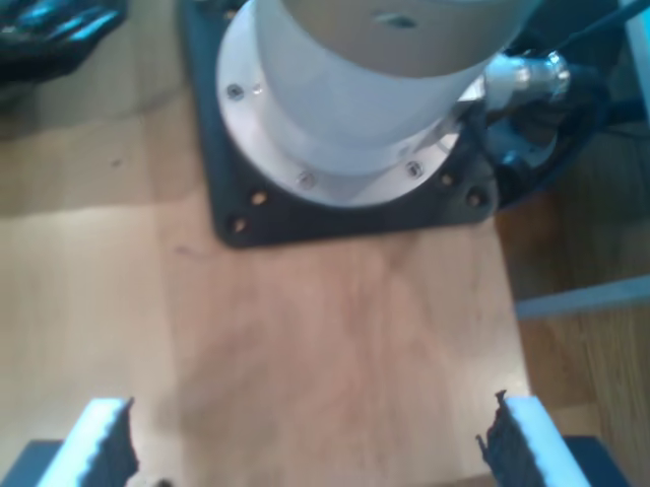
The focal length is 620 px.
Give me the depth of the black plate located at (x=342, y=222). 29.0 cm
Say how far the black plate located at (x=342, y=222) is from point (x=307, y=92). 8.6 cm
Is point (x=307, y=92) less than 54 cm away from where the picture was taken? Yes
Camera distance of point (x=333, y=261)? 30.3 cm
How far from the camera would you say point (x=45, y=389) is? 27.3 cm
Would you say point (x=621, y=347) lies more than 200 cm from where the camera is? No
